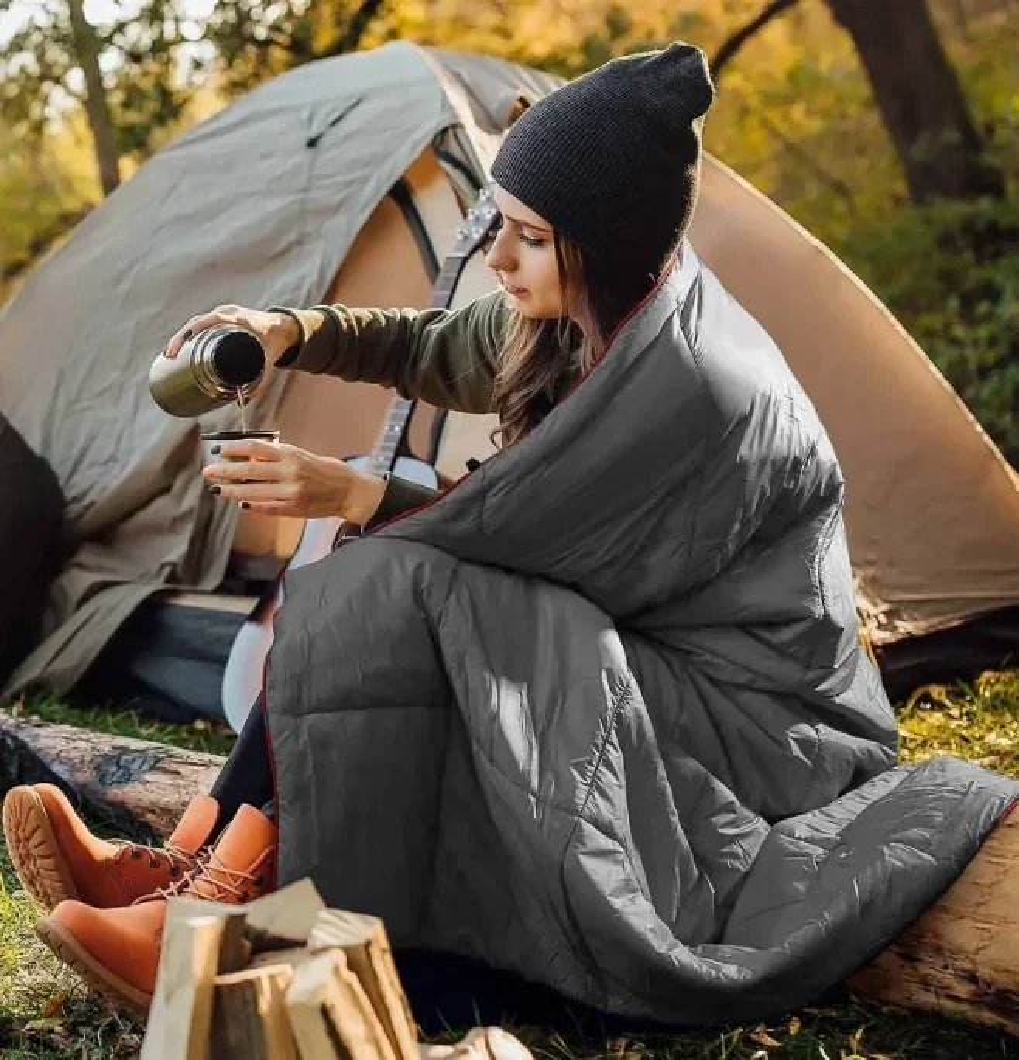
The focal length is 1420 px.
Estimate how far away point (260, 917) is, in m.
1.149
